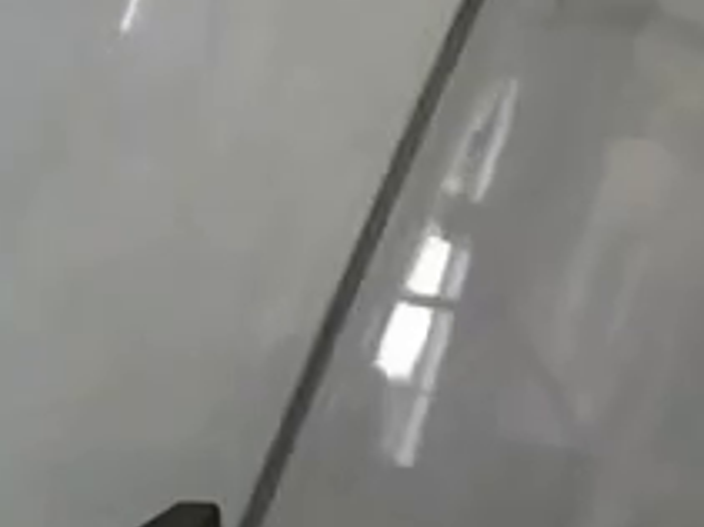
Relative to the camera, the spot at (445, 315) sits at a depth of 22cm.
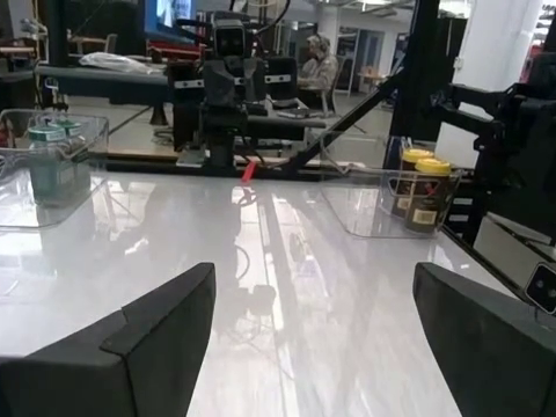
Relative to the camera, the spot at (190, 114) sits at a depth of 102cm.
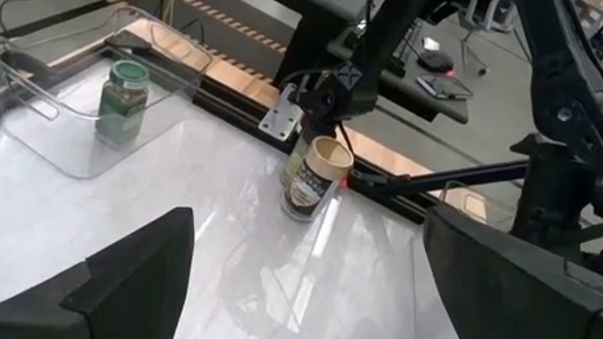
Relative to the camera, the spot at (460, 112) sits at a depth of 103cm.
